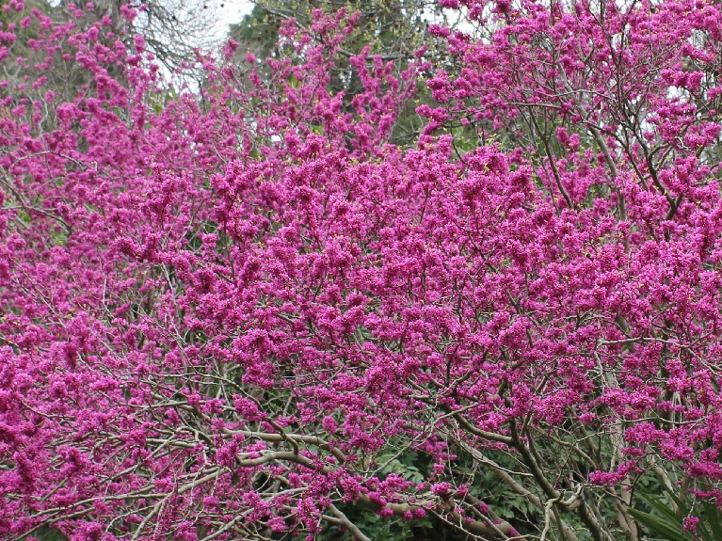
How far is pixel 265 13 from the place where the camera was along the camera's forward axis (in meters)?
15.1

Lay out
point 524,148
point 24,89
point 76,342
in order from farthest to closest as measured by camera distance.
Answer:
point 24,89 → point 524,148 → point 76,342

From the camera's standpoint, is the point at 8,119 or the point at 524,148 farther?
the point at 8,119

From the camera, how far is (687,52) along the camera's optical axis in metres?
5.07

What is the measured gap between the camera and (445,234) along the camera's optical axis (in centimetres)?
393

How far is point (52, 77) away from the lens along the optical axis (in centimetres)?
1070

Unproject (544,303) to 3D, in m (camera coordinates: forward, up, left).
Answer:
(3.69, -0.12, -0.65)

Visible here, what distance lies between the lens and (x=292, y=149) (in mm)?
4677

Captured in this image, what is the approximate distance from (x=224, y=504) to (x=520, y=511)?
16.6ft

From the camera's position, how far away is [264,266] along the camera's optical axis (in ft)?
12.6

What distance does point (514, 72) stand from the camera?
494 centimetres

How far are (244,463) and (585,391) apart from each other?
125 cm

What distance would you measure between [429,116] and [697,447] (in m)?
2.34

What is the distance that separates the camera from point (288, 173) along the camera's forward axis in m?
4.30

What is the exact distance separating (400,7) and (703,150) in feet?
15.8

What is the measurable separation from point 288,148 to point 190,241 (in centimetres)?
230

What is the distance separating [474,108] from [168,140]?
7.14 feet

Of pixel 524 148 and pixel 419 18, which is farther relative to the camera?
pixel 419 18

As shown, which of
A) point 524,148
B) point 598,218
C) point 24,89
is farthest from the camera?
point 24,89

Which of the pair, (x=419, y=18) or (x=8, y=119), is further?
(x=419, y=18)

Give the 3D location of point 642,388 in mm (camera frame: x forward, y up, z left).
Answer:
(3752, -427, -1020)

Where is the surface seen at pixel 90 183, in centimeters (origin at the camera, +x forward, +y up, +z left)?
(645, 50, 155)

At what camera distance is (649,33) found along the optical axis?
4877mm
